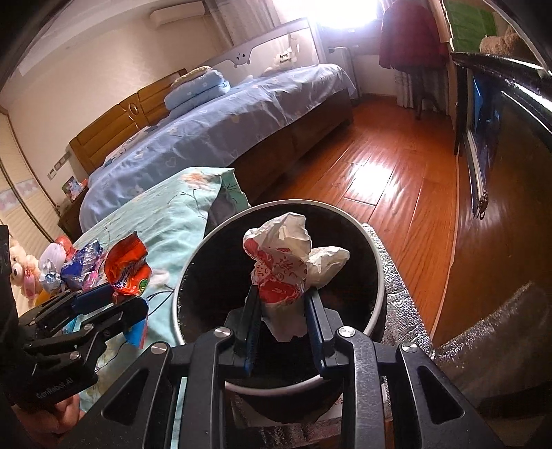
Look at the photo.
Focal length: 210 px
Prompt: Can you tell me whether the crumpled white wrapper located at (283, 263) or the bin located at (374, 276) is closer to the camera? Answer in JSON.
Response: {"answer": "crumpled white wrapper"}

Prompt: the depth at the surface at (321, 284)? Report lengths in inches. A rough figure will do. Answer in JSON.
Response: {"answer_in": 5}

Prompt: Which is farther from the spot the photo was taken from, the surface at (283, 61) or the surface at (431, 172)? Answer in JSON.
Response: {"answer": "surface at (283, 61)"}

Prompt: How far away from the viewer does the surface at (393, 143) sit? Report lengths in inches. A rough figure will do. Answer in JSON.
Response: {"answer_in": 44}

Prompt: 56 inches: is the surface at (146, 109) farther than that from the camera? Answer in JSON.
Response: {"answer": true}

